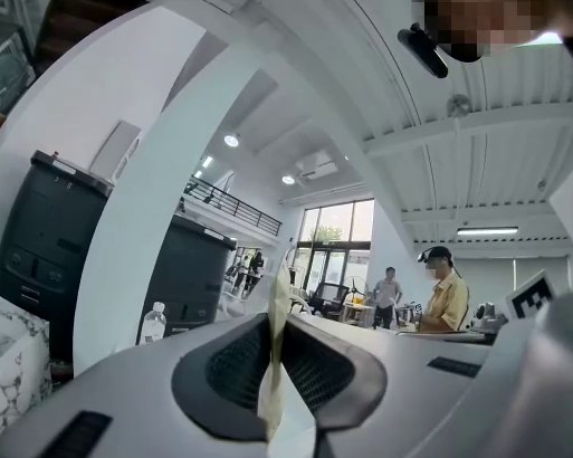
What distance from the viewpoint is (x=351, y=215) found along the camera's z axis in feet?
19.614

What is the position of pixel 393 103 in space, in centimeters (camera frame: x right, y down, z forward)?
(103.9, -119.4, 126.4)

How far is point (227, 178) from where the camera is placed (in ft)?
21.304

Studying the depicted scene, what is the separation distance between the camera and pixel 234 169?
248.14 inches

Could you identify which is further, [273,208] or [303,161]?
[273,208]

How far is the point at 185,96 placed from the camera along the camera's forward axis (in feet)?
1.578

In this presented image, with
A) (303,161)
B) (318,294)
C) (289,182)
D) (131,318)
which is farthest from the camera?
(289,182)

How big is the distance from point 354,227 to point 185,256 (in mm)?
5759

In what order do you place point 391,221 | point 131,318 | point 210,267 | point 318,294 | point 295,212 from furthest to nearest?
point 295,212 → point 391,221 → point 318,294 → point 210,267 → point 131,318

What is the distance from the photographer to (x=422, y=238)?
3745 mm

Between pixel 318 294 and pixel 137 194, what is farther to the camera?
pixel 318 294

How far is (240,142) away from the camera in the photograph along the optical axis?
5.887 m

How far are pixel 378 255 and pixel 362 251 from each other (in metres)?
0.573

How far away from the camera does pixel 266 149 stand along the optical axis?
5886 mm

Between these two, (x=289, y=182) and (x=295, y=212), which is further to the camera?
(x=295, y=212)

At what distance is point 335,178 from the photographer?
20.115ft

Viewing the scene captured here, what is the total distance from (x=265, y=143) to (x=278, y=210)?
10.342 ft

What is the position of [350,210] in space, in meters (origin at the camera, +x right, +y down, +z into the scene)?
(2.353, -0.682, 6.059)

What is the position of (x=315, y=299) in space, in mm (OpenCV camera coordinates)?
(398, 953, 2160)

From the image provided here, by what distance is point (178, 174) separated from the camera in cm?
48.3

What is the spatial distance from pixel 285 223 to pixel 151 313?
24.285 ft

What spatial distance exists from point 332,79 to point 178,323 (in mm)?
2157

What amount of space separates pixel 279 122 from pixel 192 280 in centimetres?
535.9
